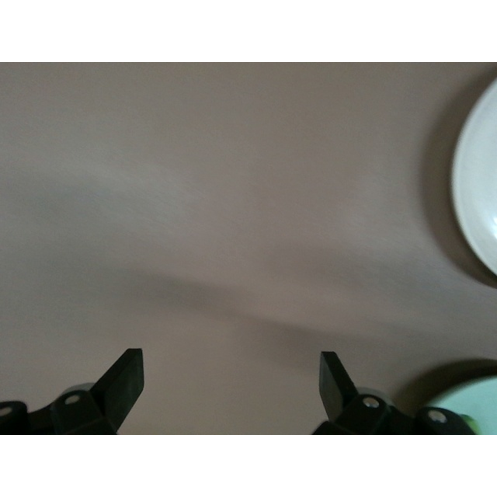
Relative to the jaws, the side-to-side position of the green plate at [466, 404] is 20 cm right.
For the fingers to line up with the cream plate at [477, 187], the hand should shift 20 cm right.
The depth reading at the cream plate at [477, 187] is 25 cm.
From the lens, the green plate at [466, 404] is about 26 cm away.
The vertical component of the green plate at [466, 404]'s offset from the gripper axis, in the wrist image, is 8 cm down.
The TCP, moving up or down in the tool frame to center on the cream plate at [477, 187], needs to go 11 cm up.
